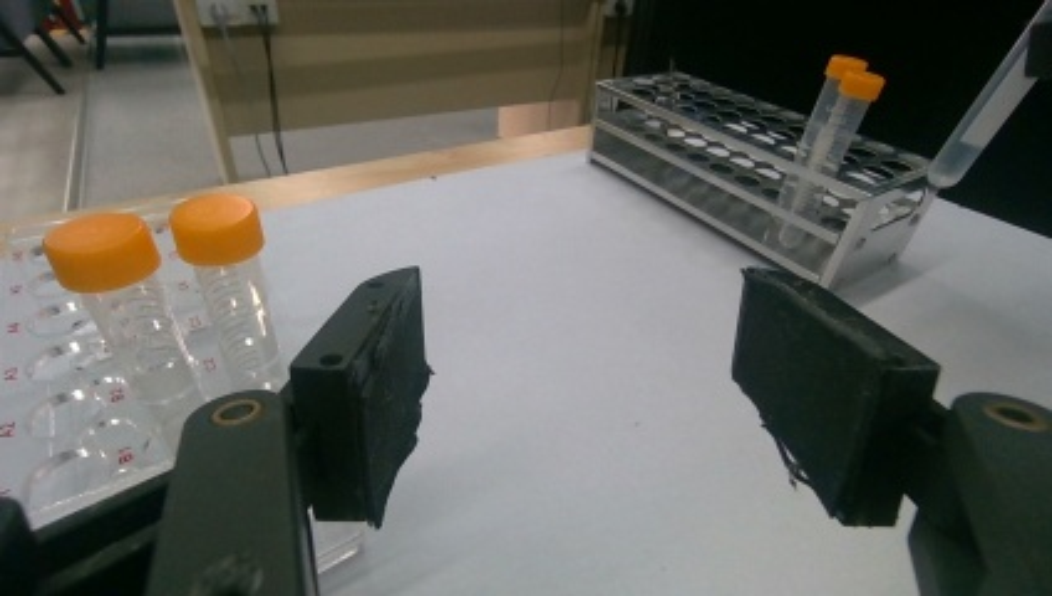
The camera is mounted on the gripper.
checking depth order, the metal rack at (698, 142) or the orange cap at (100, 249) nearer the camera?
The orange cap.
Next: overall length of the metal rack at (698, 142).
25.6 cm.
Any idea how far the orange cap at (100, 249) is from the metal rack at (698, 142)?
40.0 cm.
